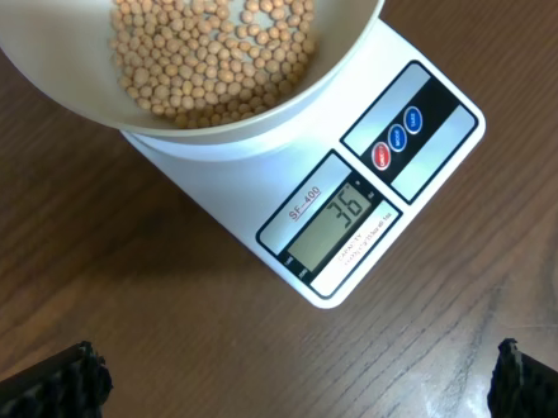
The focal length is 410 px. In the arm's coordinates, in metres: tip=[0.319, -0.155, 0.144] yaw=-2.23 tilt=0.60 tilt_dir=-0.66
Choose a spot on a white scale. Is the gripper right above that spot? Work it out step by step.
White scale: at (317, 202)
Going straight down, the gripper lands at: (300, 320)
Offset right in the image ≈ 0.009 m
Offset up in the image ≈ 0.067 m
Image right, in the arm's axes = (cos(yaw), sin(yaw)) = (cos(-2.23), sin(-2.23)) = (-0.612, -0.790)
Image up, in the arm's axes = (-sin(yaw), cos(yaw)) = (0.790, -0.612)
Move = offset right × image right + offset up × image up = 0.009 × (-0.612, -0.790) + 0.067 × (0.790, -0.612) = (0.047, -0.048) m
Target = tip + move = (0.319, -0.155) + (0.047, -0.048) = (0.366, -0.203) m
Length of the move = √(0.047² + (-0.048)²) = 0.067 m
Lined up (within 0.02 m)? 0.067 ≥ 0.02, so no
